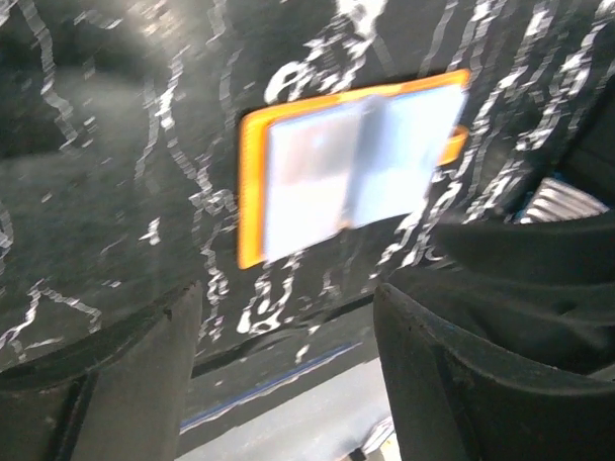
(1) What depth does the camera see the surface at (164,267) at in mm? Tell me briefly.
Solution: About 239 mm from the camera.
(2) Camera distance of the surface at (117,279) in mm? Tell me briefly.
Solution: About 223 mm from the camera.
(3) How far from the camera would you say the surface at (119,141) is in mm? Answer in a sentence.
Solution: The surface at (119,141) sits about 177 mm away.
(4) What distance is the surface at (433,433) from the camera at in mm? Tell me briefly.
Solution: Approximately 87 mm.
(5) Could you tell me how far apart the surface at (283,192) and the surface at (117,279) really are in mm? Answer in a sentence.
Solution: My estimate is 99 mm.
